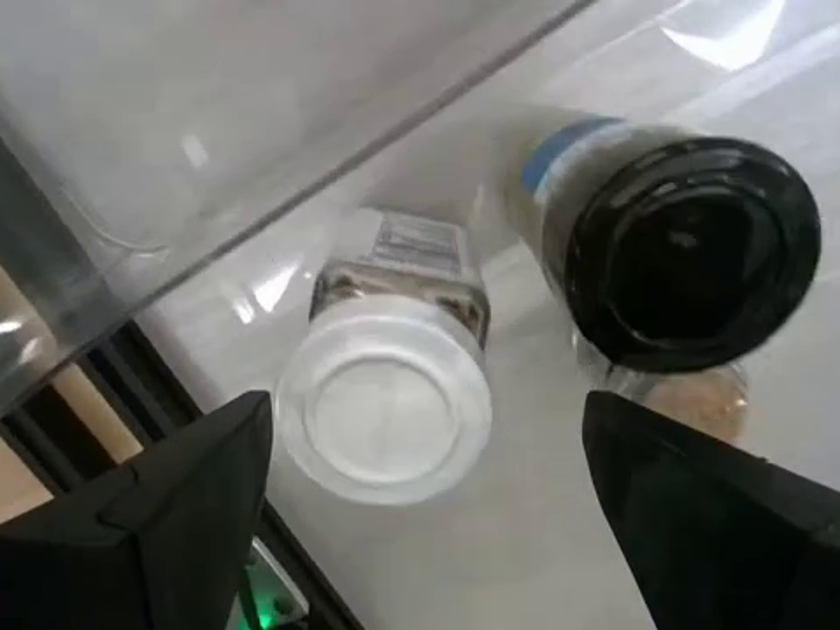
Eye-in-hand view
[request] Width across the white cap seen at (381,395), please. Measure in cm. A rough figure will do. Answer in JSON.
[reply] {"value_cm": 4}
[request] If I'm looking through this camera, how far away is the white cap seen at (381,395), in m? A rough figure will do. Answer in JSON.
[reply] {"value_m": 0.10}
